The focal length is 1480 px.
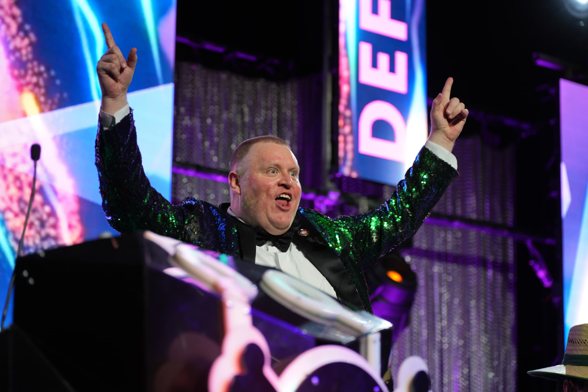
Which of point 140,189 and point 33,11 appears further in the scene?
point 33,11

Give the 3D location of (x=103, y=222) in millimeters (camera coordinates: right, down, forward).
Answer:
(-794, 109, 6156)

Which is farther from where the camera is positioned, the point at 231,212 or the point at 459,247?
the point at 459,247

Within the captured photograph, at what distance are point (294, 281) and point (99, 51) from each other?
4.54 m

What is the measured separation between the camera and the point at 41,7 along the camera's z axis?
21.0ft

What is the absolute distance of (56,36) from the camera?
637 cm

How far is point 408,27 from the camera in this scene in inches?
368

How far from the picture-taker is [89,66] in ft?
20.9

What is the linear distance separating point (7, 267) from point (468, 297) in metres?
5.57

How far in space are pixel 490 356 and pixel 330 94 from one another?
10.0ft

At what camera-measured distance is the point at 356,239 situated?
13.2 feet

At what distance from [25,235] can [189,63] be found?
10.0 feet

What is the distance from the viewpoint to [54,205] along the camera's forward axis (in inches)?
236

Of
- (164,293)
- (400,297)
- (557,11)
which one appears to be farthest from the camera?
(557,11)

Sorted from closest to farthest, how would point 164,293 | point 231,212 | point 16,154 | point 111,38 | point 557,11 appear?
point 164,293, point 111,38, point 231,212, point 16,154, point 557,11

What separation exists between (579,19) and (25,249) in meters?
5.63

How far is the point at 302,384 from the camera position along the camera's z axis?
1.91 m

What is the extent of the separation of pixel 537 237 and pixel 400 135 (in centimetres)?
251

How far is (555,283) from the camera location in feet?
33.7

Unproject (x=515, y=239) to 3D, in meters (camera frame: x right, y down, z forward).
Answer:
(1.66, 0.32, 11.09)

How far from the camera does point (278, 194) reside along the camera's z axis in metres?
4.02

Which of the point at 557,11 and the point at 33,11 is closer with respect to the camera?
the point at 33,11

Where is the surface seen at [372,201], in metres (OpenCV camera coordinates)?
(0.47, 0.03, 8.83)
